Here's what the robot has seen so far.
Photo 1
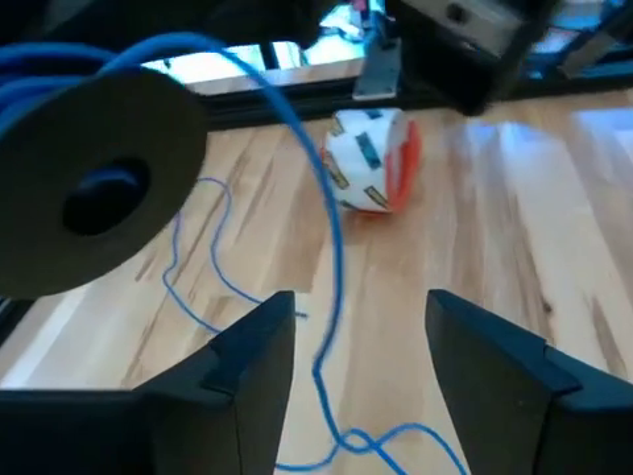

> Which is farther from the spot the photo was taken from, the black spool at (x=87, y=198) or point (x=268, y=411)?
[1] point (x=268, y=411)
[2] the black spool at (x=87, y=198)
2
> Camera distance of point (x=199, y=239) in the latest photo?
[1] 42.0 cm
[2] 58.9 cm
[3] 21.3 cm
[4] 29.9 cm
1
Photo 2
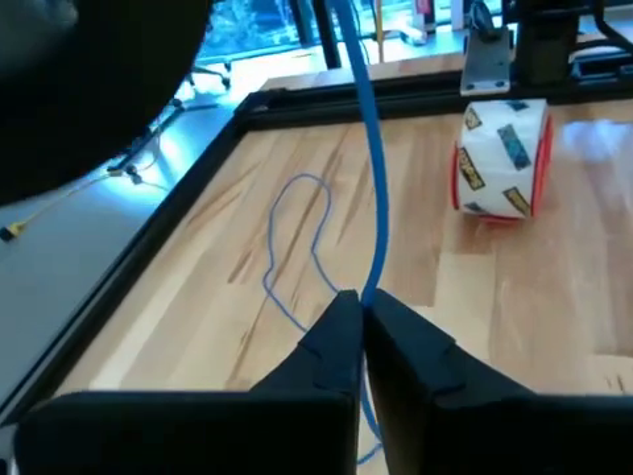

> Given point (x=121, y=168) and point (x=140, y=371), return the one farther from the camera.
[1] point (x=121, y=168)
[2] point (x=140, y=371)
1
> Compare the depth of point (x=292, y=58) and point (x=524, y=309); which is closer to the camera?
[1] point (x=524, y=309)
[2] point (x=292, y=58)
1
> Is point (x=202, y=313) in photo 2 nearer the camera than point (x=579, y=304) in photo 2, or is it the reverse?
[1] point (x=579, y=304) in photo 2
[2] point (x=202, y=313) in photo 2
1
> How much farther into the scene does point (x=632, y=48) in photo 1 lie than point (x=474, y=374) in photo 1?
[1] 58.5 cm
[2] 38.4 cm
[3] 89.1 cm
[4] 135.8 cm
2
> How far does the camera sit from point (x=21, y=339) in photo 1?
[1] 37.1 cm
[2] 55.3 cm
1
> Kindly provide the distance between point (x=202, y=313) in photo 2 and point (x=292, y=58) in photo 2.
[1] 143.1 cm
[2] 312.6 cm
2
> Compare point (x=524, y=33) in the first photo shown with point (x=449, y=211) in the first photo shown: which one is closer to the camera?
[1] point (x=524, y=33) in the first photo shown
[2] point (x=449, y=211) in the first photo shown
1
